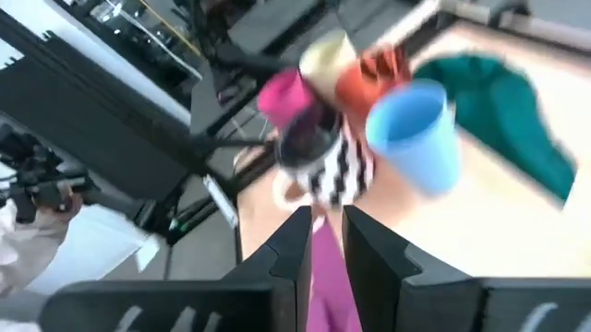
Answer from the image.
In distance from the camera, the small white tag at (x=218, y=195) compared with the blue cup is farther.
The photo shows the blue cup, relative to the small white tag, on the right.
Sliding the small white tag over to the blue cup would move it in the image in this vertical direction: up.
